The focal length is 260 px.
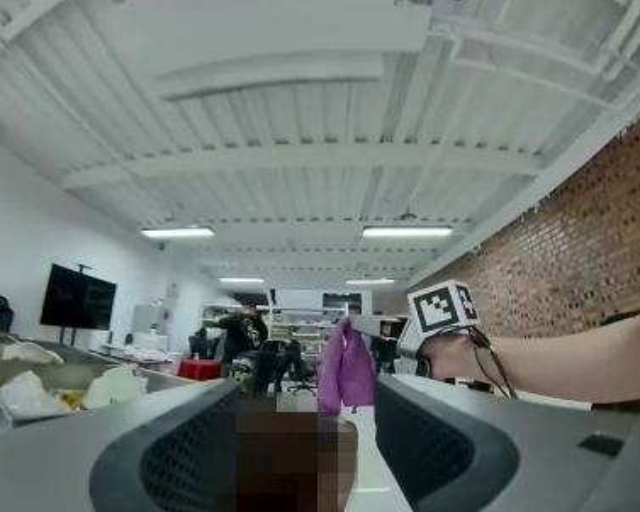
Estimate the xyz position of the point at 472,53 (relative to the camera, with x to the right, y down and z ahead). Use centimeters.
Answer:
(91.0, -118.9, 114.2)

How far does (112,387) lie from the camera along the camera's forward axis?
443 mm

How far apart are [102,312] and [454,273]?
5.841 metres

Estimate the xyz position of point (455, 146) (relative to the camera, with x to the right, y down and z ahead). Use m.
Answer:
(1.385, -1.106, 2.318)

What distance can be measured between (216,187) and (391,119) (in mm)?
2198

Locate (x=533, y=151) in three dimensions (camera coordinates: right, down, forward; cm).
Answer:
(238.0, -114.3, 225.6)

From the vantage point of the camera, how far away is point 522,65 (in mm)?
1131

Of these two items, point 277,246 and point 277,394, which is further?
point 277,246

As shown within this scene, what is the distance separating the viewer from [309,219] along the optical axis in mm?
4027

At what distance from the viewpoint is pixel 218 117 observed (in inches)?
77.34

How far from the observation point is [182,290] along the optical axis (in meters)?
5.170

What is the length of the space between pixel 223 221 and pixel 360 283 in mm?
2920

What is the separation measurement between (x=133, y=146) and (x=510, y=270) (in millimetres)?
4659

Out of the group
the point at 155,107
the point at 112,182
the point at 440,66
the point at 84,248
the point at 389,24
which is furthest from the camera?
the point at 84,248

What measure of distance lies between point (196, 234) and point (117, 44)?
2583mm

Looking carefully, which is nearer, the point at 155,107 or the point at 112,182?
the point at 155,107

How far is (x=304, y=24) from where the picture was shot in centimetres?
99.8

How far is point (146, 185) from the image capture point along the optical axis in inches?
111.16

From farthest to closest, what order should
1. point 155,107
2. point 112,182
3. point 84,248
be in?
point 84,248 > point 112,182 > point 155,107

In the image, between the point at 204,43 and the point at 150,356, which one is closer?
the point at 204,43

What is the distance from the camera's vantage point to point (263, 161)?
230.7cm

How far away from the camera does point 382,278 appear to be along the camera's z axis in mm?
5038

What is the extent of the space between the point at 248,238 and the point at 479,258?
13.149ft
